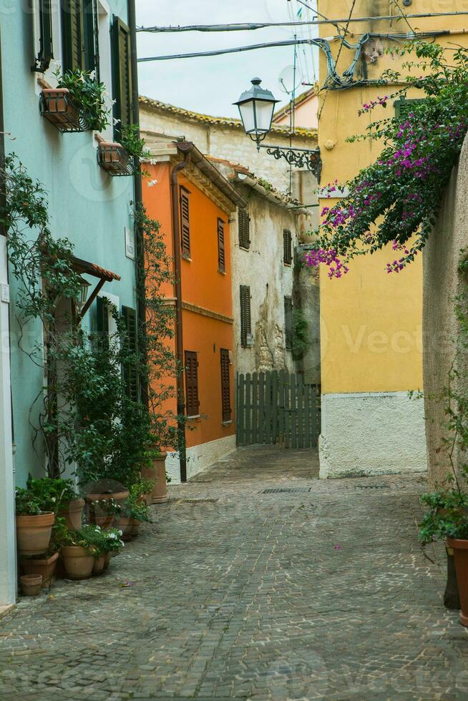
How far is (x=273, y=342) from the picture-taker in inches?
943

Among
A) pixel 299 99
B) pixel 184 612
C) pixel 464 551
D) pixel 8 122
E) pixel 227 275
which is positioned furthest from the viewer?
pixel 299 99

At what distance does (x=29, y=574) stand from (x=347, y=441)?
7.50 m

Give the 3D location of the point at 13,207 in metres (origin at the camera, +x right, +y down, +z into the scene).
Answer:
(-1.69, -1.09, 6.48)

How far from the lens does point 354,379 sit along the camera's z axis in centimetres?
1320

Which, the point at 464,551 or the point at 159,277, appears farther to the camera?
the point at 159,277

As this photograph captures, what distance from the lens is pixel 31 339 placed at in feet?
24.0

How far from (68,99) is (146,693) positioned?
543cm

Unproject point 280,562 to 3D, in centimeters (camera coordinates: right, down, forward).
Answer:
(40, 183, 732)

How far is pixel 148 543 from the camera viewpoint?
8.36m

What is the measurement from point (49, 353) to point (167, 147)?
7.93m

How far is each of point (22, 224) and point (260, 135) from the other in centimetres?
626

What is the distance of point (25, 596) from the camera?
247 inches

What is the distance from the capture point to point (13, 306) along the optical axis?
6875 millimetres

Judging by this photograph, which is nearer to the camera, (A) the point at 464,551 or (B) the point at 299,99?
(A) the point at 464,551

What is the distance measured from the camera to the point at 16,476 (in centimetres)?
690

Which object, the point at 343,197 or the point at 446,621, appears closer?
the point at 446,621

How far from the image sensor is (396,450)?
1310 cm

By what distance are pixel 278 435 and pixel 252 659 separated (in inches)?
620

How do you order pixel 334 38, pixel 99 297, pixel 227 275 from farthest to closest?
pixel 227 275 > pixel 334 38 > pixel 99 297

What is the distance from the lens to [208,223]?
1802 cm

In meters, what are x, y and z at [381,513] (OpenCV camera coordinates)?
(1.65, 1.82, 9.45)

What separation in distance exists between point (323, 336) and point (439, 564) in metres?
6.71
